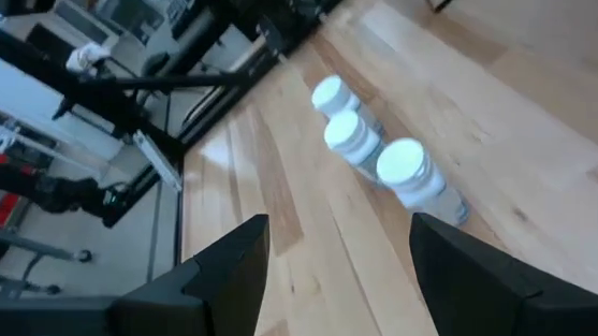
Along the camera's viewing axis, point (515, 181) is two hundred eighty-one millimetres out.
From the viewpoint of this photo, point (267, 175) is five hundred thirty-one millimetres away.
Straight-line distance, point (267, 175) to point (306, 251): one hundred sixty-seven millimetres.
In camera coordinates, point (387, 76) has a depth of four hundred fifty-nine millimetres.
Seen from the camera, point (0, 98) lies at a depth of three thousand five hundred eighteen millimetres.
